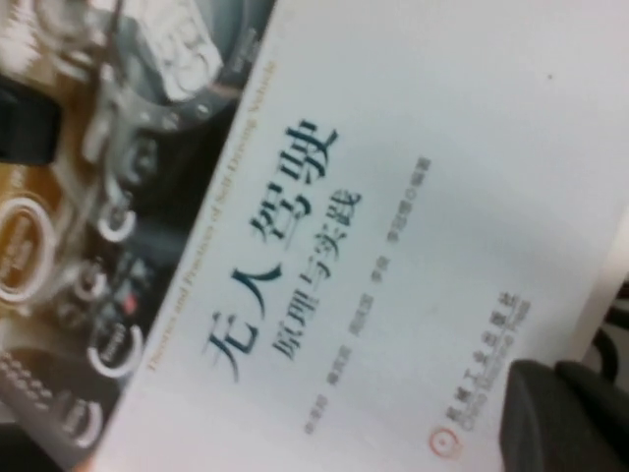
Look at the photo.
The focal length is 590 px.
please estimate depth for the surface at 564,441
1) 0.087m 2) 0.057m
1
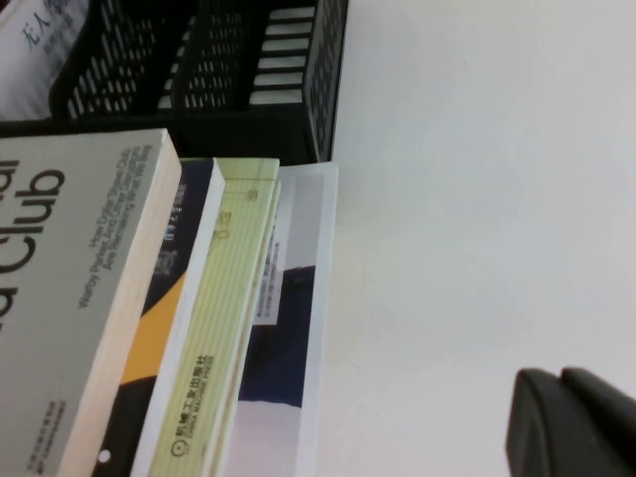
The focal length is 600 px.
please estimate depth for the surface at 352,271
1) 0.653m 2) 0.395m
2
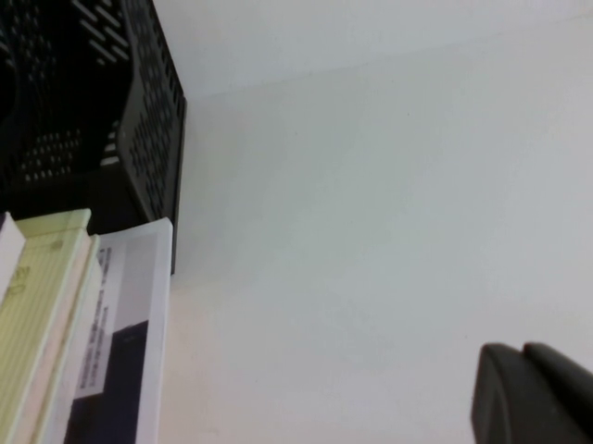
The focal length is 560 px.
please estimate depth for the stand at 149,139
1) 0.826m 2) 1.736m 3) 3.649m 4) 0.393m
4
